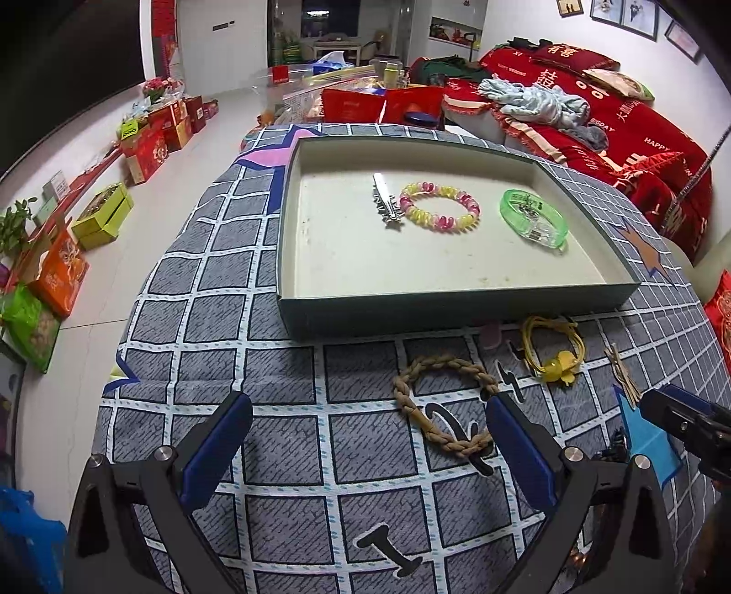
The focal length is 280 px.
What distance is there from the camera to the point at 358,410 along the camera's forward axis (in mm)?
131

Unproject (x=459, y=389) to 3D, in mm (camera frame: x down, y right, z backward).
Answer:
(40, 48, -140)

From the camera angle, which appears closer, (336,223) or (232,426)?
(232,426)

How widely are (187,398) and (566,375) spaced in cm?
22.1

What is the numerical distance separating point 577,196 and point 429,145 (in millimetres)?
265

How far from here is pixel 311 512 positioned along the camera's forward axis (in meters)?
0.100

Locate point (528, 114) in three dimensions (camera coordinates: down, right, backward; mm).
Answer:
(-1030, 832, -1018)

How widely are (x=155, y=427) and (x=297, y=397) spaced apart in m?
0.086

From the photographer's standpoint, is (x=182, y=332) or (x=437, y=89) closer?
(x=182, y=332)

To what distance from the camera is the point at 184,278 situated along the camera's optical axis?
0.170 meters

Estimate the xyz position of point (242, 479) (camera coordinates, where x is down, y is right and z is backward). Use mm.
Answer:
(77, -59, -105)

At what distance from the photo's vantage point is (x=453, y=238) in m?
0.206

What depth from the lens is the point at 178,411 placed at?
0.118 m

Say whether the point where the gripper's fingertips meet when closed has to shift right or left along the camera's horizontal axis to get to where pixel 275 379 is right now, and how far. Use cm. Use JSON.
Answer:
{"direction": "left", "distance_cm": 4.7}

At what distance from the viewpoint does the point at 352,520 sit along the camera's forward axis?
0.100m

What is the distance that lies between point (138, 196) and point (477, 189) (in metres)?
1.951

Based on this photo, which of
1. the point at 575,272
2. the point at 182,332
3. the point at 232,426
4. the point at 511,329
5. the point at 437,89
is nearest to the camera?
the point at 232,426

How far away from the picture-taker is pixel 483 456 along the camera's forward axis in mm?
119

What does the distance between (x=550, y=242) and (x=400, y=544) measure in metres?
0.260

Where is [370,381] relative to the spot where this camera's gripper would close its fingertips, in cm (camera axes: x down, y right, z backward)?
(0.0, 0.1, -0.9)

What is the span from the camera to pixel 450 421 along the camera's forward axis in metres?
0.129

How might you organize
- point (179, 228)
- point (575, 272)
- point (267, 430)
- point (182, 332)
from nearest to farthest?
point (267, 430) < point (182, 332) < point (575, 272) < point (179, 228)

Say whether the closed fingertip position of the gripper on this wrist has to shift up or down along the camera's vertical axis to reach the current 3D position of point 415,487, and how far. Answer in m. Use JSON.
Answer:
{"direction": "down", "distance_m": 0.045}

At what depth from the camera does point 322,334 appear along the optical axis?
0.476ft

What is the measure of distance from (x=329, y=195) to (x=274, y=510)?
23.4cm

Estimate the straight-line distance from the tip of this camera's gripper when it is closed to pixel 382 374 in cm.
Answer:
1.4

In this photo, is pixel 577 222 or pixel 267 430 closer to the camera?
pixel 267 430
